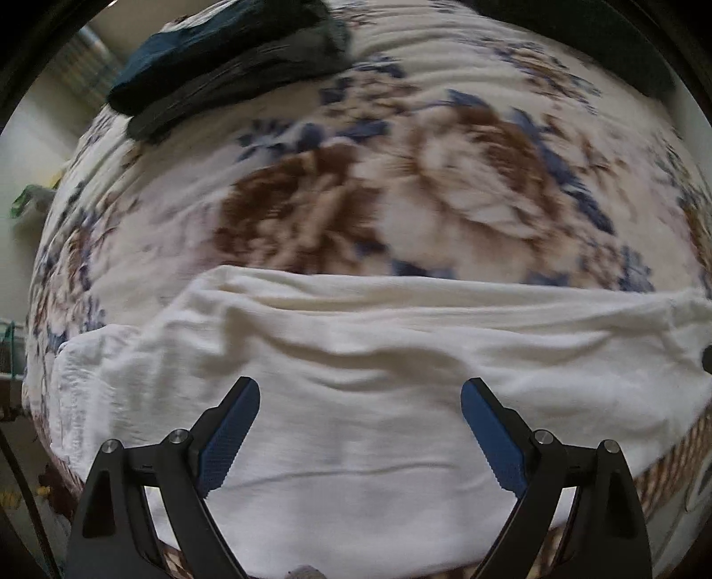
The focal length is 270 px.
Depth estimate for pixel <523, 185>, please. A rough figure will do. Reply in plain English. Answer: It's about 20 cm away.
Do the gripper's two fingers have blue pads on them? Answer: Yes, both do.
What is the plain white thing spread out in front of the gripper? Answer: It is a piece of white fabric, lying loosely with soft wrinkles.
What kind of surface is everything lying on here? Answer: A bed-like surface with a floral cover
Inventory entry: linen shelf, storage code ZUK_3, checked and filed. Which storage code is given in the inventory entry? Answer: The storage code given is ZUK_3.
